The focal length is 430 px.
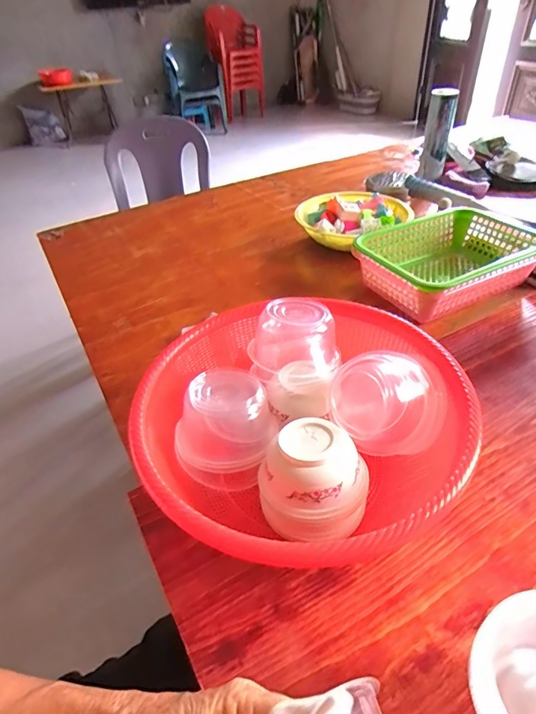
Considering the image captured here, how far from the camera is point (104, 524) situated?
103.3 cm

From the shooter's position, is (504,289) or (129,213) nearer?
(504,289)

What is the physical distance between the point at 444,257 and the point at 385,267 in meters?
0.229

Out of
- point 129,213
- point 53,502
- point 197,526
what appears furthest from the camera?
point 129,213

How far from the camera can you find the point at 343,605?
1.308ft

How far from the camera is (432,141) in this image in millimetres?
1163

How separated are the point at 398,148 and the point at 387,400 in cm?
136.9

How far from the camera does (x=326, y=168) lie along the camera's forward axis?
1.418m

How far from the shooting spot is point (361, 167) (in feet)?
4.695

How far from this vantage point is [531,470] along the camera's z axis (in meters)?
0.495

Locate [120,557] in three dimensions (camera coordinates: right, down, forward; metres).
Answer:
(-0.346, 0.470, 1.003)

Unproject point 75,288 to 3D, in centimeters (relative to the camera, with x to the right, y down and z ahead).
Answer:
(-40.1, -14.3, 89.1)

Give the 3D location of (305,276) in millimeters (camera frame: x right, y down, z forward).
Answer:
(77, -164, 871)

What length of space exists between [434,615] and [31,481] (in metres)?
1.087

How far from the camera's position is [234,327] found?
59.2 centimetres

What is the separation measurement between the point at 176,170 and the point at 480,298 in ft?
4.037

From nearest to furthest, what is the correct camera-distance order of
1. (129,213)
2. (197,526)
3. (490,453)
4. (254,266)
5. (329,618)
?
(197,526)
(329,618)
(490,453)
(254,266)
(129,213)

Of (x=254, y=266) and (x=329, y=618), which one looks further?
(x=254, y=266)

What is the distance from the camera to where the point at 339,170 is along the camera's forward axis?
1415 millimetres

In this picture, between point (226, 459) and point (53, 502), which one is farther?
point (53, 502)

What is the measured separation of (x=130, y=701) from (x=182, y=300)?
2.135 ft

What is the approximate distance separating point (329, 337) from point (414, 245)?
1.405 feet

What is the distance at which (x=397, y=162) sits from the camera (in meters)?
1.474
